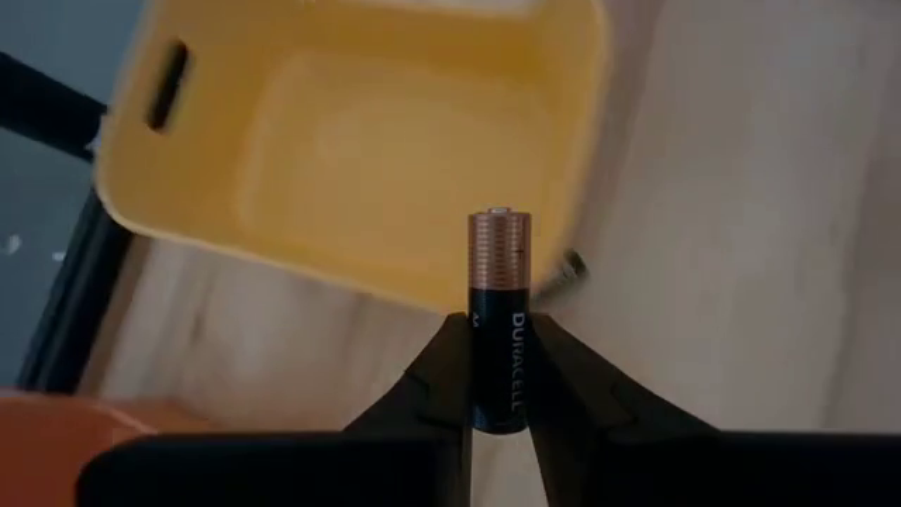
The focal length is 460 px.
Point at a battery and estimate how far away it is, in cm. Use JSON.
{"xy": [499, 226], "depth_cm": 10.1}
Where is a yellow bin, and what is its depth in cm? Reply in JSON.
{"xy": [324, 124], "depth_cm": 27.1}
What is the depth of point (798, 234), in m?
0.22
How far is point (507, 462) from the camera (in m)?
0.23
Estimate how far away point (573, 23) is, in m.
0.19
